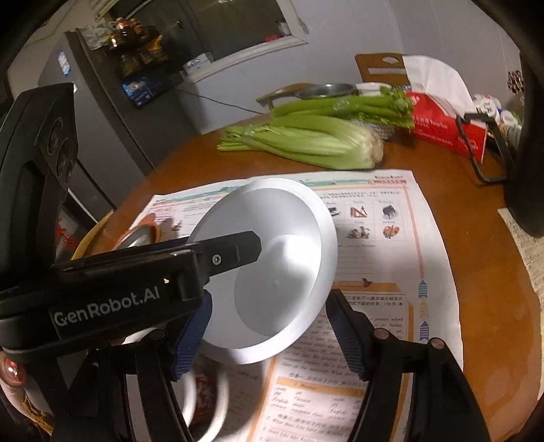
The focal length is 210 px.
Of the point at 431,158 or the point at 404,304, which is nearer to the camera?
the point at 404,304

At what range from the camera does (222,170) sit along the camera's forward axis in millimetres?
419

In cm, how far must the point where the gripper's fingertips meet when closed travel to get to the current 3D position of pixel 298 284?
1.9

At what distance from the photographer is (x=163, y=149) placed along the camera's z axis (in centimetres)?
102.5

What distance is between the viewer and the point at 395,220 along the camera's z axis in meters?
0.20

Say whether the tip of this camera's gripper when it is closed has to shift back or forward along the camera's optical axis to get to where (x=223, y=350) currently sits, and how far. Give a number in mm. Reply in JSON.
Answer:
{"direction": "back", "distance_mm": 34}

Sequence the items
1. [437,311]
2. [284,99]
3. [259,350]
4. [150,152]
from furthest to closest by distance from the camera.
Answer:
1. [284,99]
2. [150,152]
3. [437,311]
4. [259,350]

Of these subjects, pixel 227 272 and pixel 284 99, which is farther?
pixel 284 99

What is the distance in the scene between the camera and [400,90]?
0.649ft

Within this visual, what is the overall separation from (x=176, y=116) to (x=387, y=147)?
1.34 metres

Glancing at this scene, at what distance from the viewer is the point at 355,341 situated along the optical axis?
7.1cm

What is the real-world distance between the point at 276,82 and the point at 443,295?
4.553 feet

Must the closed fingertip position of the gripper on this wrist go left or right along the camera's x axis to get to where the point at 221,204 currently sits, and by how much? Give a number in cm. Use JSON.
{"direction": "left", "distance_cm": 3.4}

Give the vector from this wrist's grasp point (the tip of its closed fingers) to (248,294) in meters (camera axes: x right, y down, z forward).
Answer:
(-0.016, 0.004, 0.014)

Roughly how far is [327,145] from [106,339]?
313 mm

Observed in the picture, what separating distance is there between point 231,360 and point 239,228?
0.09 m

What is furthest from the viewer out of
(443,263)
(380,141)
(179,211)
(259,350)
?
(179,211)

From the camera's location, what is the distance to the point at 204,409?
13.3 cm

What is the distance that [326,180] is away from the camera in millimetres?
285

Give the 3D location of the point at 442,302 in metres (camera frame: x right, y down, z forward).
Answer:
(0.152, 0.057, 0.130)

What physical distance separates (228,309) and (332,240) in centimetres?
8.7

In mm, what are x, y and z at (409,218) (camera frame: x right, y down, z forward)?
(157, -22, 197)

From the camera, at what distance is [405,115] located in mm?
210

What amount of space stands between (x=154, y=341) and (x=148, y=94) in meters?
1.15

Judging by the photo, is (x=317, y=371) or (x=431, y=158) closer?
(x=317, y=371)

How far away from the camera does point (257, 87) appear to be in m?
1.09

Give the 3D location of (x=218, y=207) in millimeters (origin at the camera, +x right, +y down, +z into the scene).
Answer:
(-36, -21, 140)
